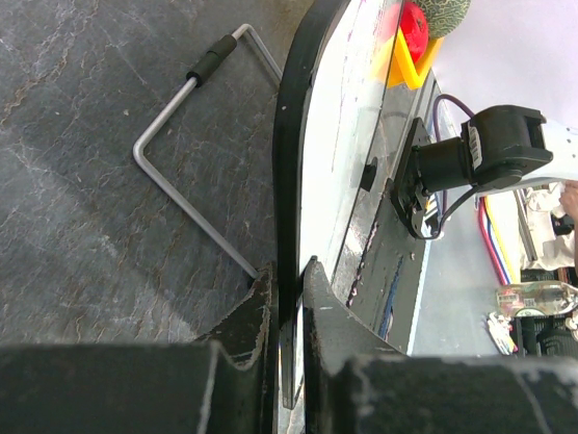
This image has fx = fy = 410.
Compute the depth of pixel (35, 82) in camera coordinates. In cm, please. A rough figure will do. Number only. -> 17
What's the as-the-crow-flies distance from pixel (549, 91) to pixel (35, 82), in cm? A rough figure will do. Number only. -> 79
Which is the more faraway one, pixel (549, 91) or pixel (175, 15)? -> pixel (549, 91)
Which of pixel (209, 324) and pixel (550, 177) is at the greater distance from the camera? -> pixel (550, 177)
